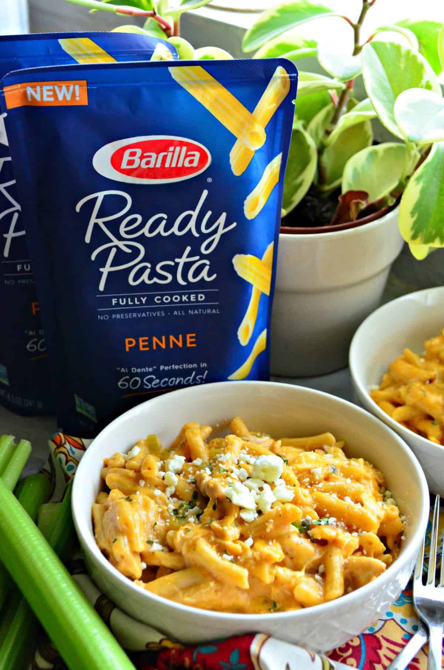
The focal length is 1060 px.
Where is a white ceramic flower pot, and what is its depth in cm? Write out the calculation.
Pixel: (327, 293)
Edge pixels: (278, 374), (396, 209)
Size in pixels = √((396 - 278)² + (374 - 209)²) = 203 px
True size ≈ 11.4 cm
Distance = focal length · true size / size in pixels = 1060 · 11.4 / 203 = 59.5 cm
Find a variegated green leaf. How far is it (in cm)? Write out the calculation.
Pixel: (298, 169)
Edge pixels: (288, 213), (305, 131)
Size in pixels = √((305 - 288)² + (213 - 131)²) = 84 px
True size ≈ 4.7 cm
Distance = focal length · true size / size in pixels = 1060 · 4.7 / 84 = 59.3 cm
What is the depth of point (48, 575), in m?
0.454
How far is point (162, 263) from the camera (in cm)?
51.7
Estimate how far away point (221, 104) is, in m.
0.483
